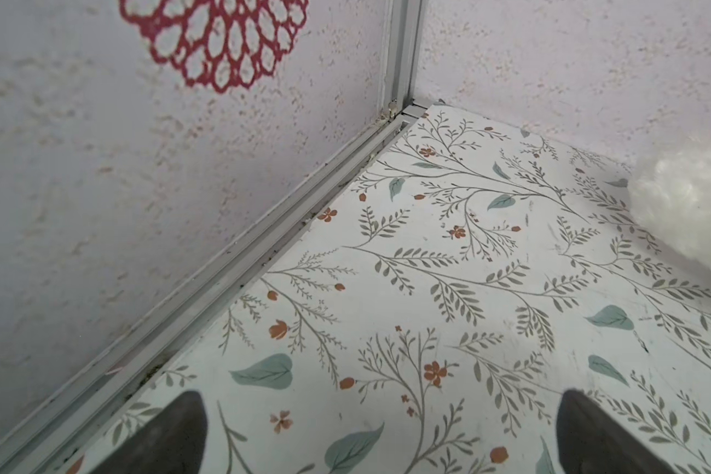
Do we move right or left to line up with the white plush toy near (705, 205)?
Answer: Right.
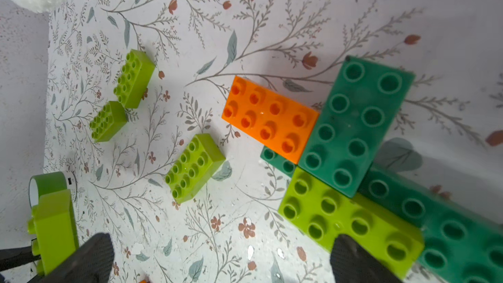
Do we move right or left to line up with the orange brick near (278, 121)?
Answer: Right.
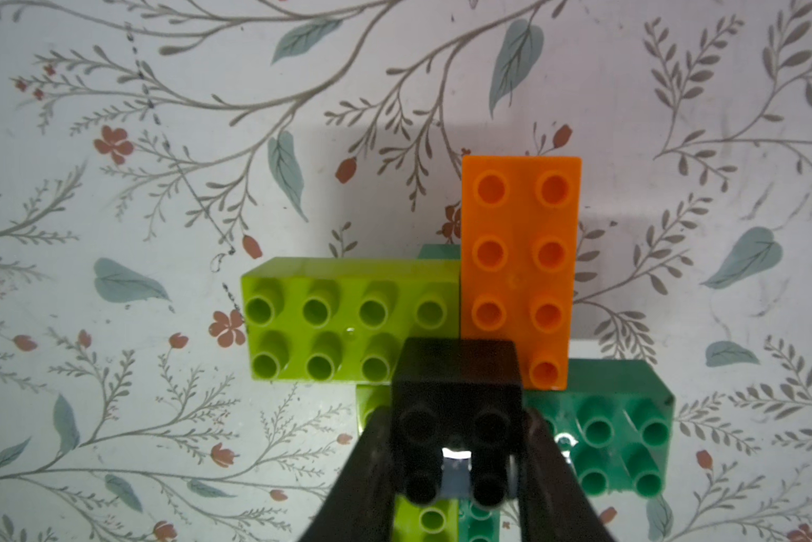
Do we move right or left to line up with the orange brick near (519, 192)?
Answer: Right.
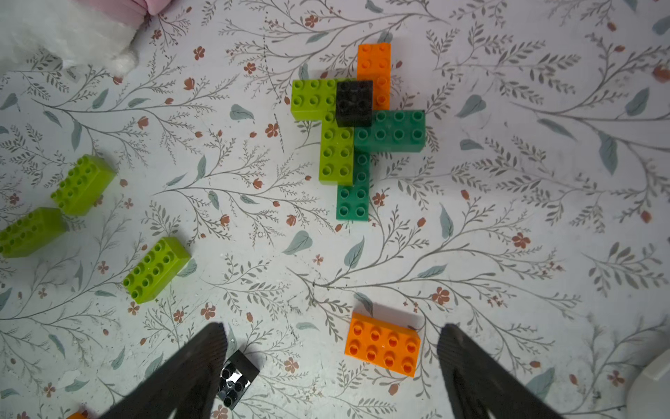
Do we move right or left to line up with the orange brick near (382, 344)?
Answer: Right.
